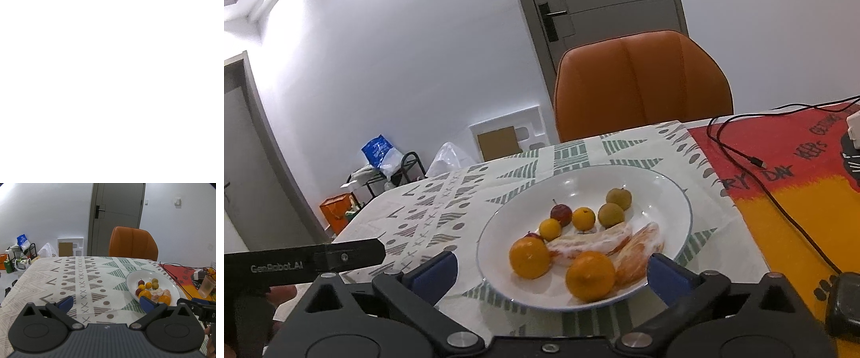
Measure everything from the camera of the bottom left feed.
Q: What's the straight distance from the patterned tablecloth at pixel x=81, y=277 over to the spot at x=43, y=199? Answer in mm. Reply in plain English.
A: It comes to 1711 millimeters.
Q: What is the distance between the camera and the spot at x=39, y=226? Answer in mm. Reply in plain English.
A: About 1306 millimeters.
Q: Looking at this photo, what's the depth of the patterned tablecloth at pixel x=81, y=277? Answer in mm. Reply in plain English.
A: About 363 millimeters from the camera.
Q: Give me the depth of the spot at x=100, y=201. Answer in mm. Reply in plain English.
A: Depth: 1312 millimeters.
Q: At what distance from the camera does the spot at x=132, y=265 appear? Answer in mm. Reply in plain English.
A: Roughly 504 millimeters.
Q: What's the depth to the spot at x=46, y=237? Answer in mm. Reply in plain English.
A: Close to 1437 millimeters.
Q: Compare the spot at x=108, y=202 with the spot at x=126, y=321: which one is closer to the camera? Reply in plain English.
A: The spot at x=126, y=321, by the look of it.
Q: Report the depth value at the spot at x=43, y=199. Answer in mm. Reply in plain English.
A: Maybe 1057 millimeters.
